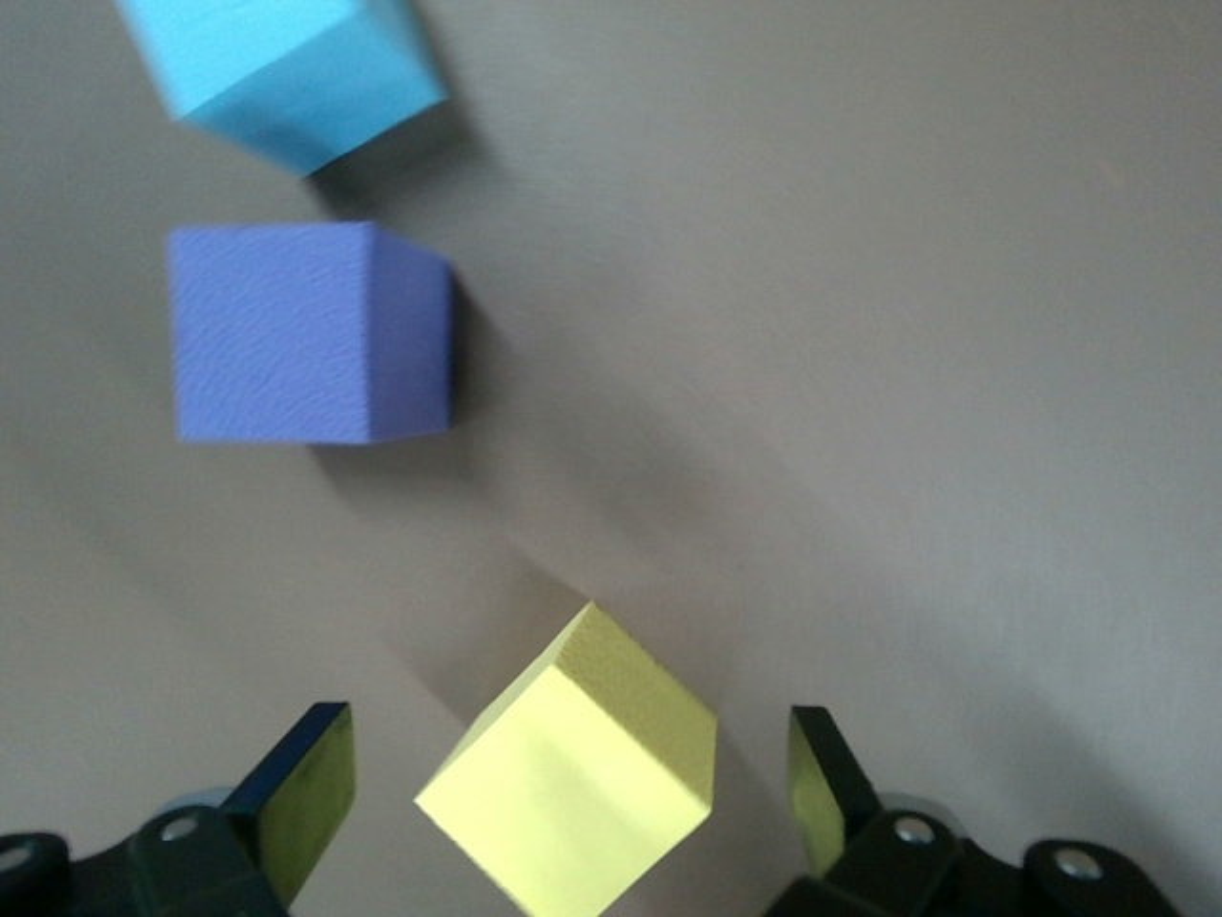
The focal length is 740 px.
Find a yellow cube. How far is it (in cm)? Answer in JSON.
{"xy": [568, 786], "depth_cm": 20.7}
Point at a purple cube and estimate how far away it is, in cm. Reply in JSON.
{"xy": [306, 333], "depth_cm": 20.3}
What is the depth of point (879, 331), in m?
0.238
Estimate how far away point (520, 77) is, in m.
0.247
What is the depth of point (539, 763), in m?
0.207
